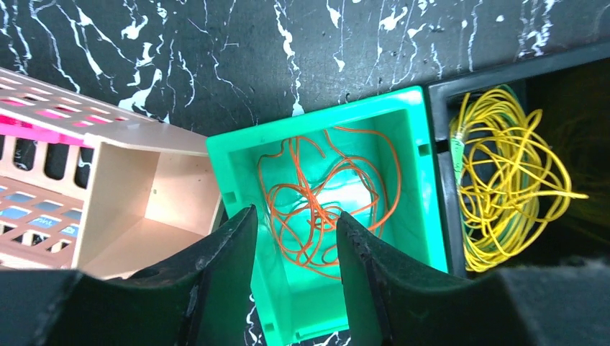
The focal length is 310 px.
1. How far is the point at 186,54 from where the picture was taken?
The depth is 23.0 cm.
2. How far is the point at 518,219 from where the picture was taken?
The depth is 25.0 cm.
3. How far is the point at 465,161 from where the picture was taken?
The depth is 24.2 cm.
